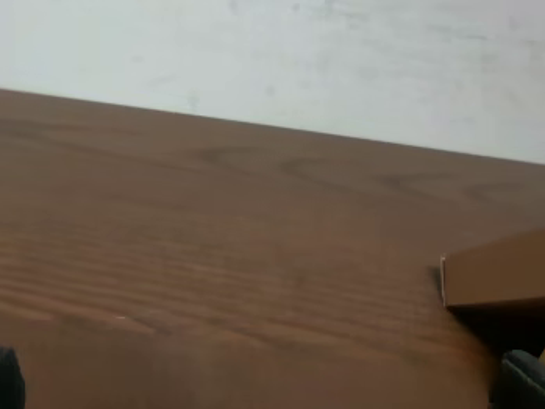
| depth at the point at 160,172 | 491 millimetres |
| the point at 236,99 camera distance | 608 millimetres |
| the point at 313,156 distance from lens | 569 millimetres |
| range the point at 327,197 to the point at 236,99 | 189 millimetres |
| the point at 349,166 z distance from camera | 563 millimetres |
| range to the point at 327,197 | 499 millimetres |
| farther one between the point at 512,392 and the point at 292,309 | the point at 292,309 |
| true distance the point at 313,156 to the point at 160,172 | 174 millimetres |
